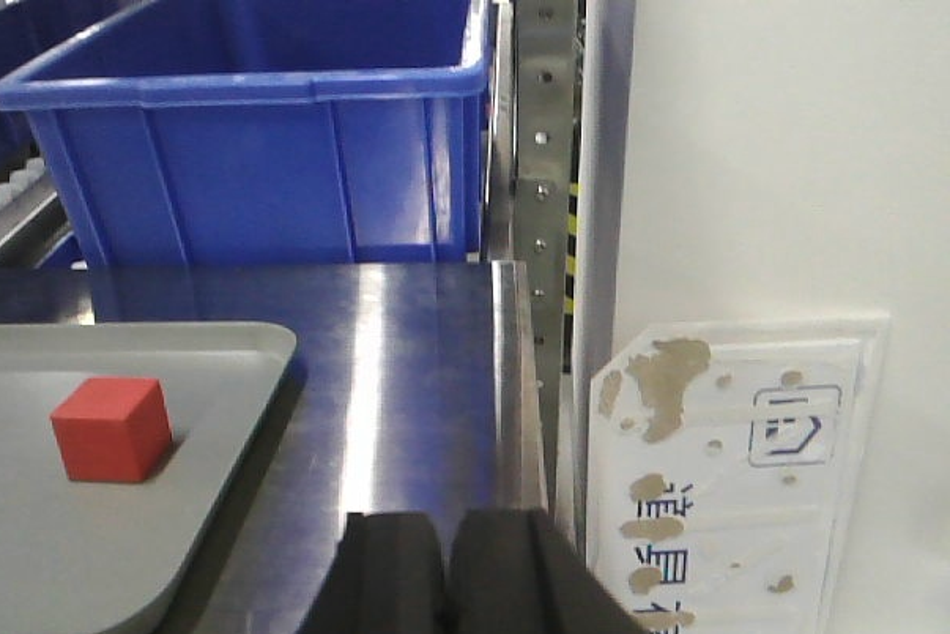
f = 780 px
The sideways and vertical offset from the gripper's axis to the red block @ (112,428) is 14 centimeters to the left and 8 centimeters down.
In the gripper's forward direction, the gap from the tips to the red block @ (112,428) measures 21 centimeters.
